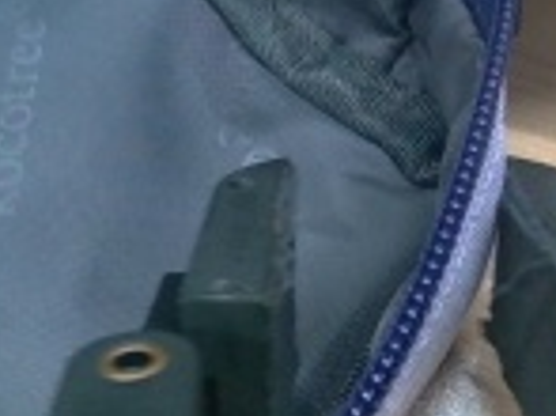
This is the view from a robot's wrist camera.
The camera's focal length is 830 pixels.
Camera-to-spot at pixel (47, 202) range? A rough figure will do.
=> Approximately 12 cm
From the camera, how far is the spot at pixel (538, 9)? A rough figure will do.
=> Approximately 15 cm
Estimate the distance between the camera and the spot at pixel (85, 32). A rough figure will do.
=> Approximately 15 cm
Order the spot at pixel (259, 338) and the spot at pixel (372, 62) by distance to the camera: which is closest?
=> The spot at pixel (259, 338)
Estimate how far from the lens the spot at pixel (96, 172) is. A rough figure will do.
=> Approximately 12 cm
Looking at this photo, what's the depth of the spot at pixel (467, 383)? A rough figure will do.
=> Approximately 11 cm
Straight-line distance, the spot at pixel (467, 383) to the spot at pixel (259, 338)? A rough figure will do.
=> Approximately 5 cm
